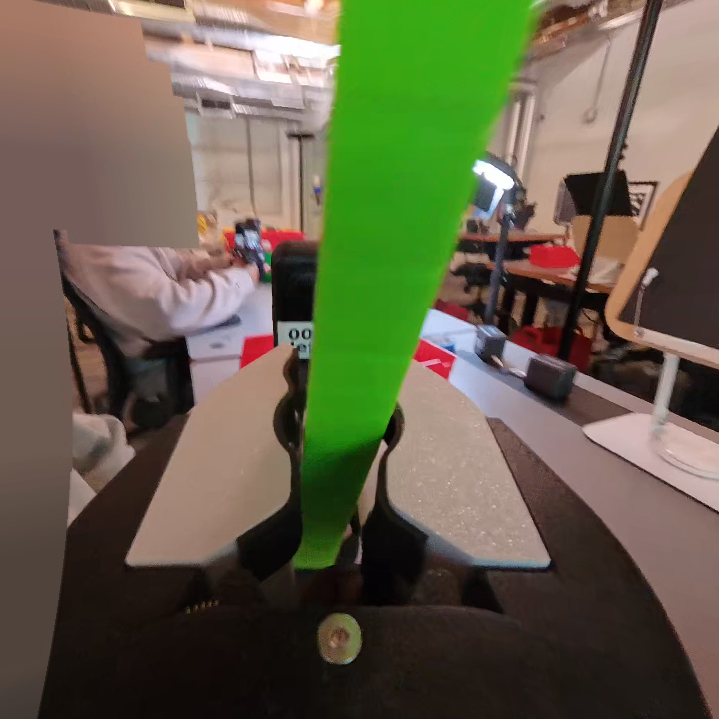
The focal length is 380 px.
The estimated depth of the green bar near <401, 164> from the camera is 54 mm.
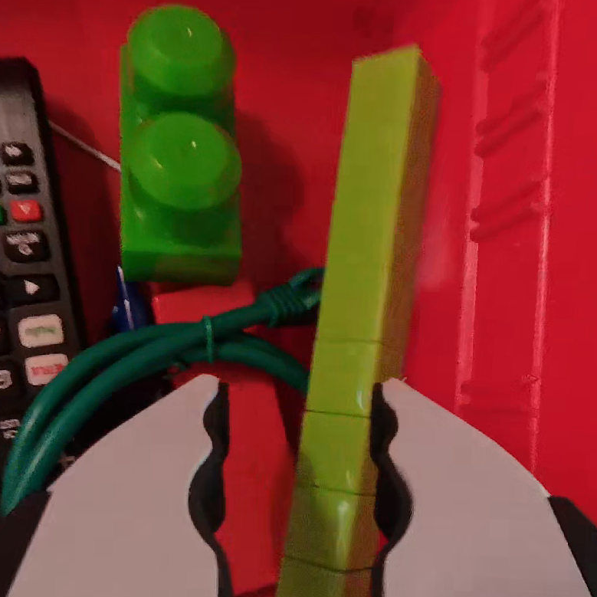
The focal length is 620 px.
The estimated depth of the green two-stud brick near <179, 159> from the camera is 156 mm.
